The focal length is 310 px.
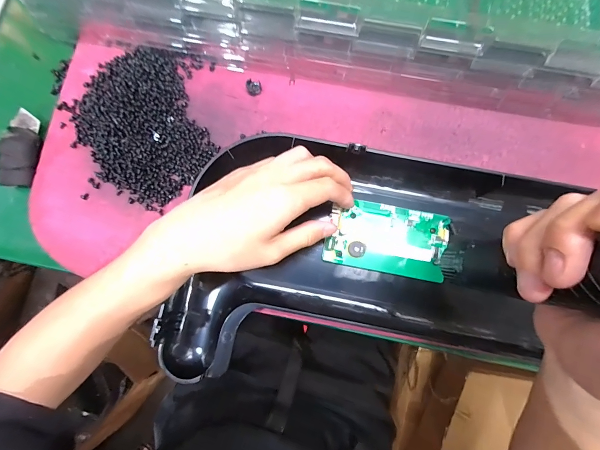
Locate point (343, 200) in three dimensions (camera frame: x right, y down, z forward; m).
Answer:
(0.036, -0.020, 0.254)

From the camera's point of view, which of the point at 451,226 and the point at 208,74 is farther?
the point at 208,74

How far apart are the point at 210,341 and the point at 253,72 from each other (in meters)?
0.252

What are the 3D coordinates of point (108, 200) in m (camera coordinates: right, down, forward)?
(-0.175, -0.023, 0.286)

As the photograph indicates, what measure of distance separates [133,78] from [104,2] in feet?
0.202

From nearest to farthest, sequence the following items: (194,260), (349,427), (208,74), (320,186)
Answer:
(194,260) < (320,186) < (208,74) < (349,427)

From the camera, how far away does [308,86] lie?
309 millimetres

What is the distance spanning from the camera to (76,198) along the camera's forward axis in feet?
0.927

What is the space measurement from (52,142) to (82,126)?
0.030m

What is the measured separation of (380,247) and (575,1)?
0.866ft

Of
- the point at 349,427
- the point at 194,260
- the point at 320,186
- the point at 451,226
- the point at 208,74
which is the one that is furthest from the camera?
the point at 349,427

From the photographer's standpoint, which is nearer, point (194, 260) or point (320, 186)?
point (194, 260)

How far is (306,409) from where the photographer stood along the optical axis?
42.6 centimetres

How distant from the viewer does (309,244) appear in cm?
24.7

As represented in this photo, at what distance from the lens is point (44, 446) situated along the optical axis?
23.7cm

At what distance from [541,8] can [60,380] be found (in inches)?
19.61

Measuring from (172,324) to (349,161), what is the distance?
8.89 inches

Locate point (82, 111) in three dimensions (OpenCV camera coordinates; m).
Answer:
(-0.205, -0.107, 0.294)

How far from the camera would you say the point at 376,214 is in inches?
11.09

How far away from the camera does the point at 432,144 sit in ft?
0.988

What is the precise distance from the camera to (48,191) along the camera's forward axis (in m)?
0.285

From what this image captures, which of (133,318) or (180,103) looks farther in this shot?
(180,103)

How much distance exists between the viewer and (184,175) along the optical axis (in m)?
0.290
